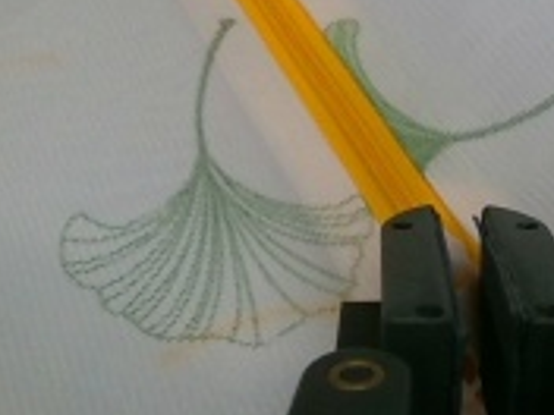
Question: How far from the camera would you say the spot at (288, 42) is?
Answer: It's roughly 14.5cm from the lens.

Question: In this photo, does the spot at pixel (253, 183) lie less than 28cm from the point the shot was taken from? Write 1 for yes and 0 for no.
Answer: 1

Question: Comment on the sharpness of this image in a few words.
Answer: Somewhat soft and low-resolution.

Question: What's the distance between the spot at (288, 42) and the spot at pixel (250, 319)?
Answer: Around 5.8cm.

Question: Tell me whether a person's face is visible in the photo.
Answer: No, no face is visible.

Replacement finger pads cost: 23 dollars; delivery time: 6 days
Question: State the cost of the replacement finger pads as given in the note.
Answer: The replacement finger pads cost 23 dollars.

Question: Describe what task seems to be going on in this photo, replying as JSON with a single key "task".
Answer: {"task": "gripping or placing a long yellow-orange object over a cloth with a leaf design"}

